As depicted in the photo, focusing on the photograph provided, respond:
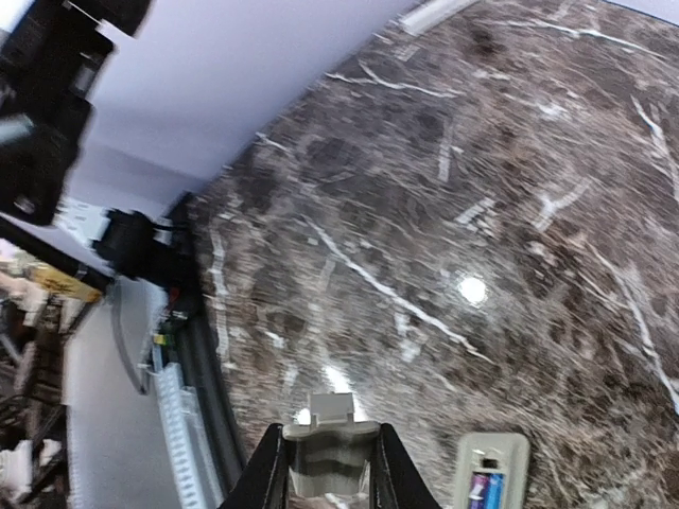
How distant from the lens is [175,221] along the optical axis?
0.664 m

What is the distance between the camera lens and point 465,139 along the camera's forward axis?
356mm

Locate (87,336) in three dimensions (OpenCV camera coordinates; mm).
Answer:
(-555, 186, 694)

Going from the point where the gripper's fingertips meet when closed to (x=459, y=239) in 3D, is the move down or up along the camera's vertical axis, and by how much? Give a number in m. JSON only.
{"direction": "up", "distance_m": 0.066}

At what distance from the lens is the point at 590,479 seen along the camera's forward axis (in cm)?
16.5

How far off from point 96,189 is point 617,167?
822 millimetres

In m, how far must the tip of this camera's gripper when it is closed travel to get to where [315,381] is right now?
0.242

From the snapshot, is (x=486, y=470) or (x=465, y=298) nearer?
(x=486, y=470)

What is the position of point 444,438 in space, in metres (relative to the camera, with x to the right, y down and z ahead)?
(0.085, 0.136, 0.239)

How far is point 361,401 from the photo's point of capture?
29.2 centimetres

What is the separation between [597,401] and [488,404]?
0.081 meters

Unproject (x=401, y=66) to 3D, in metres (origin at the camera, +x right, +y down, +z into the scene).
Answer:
(0.107, -0.282, 0.485)

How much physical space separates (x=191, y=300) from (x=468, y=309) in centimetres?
37.3

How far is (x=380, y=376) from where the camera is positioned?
293mm

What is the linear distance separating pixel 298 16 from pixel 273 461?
0.659 m

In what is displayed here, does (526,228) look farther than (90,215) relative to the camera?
No

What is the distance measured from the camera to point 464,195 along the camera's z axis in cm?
32.7

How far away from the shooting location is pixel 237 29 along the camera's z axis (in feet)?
1.711

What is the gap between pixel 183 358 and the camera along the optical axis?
455 millimetres

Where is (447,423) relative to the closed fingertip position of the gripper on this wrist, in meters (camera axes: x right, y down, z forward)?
(0.088, 0.074, 0.149)

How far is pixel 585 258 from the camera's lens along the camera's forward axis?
23.5 cm

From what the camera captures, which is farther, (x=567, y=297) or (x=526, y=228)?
(x=526, y=228)

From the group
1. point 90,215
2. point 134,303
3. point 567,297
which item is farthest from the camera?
point 134,303

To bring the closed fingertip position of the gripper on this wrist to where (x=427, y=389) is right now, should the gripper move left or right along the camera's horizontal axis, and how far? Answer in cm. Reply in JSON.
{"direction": "right", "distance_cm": 7.6}

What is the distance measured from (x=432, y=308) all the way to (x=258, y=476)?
25.0cm

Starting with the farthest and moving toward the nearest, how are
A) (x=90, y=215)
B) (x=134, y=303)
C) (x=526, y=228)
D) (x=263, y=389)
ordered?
1. (x=134, y=303)
2. (x=90, y=215)
3. (x=263, y=389)
4. (x=526, y=228)

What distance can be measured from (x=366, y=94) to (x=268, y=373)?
0.401 meters
